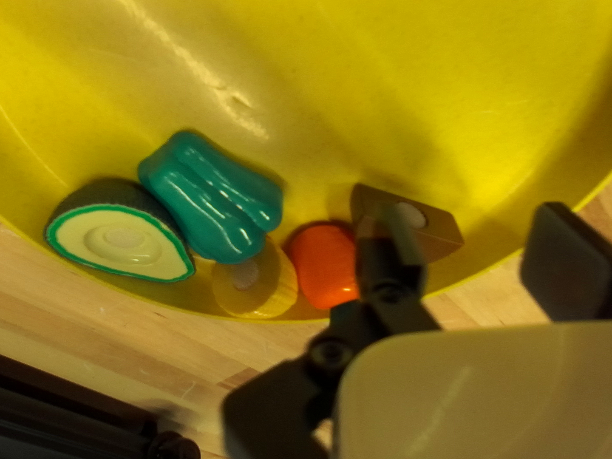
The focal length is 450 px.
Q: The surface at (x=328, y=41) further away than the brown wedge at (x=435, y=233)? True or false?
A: False
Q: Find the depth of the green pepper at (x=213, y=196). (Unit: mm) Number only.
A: 174
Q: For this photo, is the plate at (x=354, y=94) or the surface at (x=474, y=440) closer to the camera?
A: surface at (x=474, y=440)
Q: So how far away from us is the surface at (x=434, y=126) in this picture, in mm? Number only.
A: 182
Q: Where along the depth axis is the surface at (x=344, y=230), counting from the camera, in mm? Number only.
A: 212
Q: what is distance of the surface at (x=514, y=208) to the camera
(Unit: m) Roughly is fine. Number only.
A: 0.21
